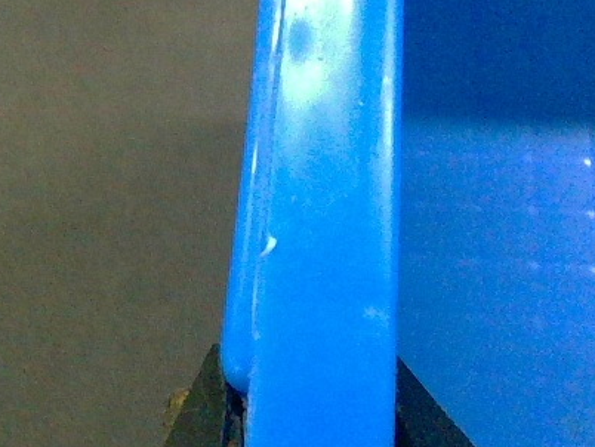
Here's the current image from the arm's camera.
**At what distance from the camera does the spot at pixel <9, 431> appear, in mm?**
305 mm

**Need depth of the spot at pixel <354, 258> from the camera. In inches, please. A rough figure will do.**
3 in

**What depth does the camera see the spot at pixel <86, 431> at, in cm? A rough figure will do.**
30 cm

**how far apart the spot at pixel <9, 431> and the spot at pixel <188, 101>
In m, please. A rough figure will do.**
0.24 m

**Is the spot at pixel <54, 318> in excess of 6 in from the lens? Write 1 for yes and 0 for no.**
1

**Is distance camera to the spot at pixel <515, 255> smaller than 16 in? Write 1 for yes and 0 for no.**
1

